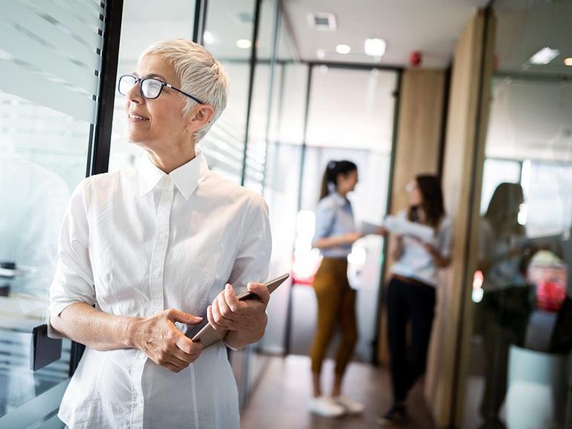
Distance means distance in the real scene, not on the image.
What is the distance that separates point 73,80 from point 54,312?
58cm

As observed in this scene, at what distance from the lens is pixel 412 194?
424cm

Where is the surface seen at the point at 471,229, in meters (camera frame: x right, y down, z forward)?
(1.32, 0.11, 4.03)

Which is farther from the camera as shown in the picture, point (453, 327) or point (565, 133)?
point (453, 327)

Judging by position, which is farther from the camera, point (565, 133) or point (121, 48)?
point (565, 133)

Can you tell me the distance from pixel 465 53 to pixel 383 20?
0.70 m

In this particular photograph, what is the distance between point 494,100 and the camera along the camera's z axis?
3742 millimetres

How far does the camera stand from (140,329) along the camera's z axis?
111 cm

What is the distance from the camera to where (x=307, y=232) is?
5.92 meters

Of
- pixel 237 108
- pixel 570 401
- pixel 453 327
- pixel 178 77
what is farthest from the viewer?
pixel 453 327

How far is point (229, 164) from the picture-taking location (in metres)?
2.95

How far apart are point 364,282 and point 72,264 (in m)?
4.93

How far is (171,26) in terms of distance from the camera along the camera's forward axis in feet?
6.24

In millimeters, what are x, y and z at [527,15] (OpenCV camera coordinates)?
(1339, -1106, 3149)

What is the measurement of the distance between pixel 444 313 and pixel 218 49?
295 cm

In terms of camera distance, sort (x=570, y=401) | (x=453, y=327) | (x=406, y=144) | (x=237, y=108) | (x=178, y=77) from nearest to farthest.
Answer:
(x=178, y=77) < (x=570, y=401) < (x=237, y=108) < (x=453, y=327) < (x=406, y=144)

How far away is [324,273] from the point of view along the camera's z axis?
425cm

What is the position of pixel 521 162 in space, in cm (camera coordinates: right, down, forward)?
(126, -28, 303)

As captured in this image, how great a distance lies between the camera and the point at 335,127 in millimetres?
6005

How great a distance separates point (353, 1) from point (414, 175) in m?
2.21

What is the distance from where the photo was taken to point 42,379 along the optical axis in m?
1.38

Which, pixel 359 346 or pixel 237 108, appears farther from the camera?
pixel 359 346

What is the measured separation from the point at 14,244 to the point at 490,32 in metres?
3.70
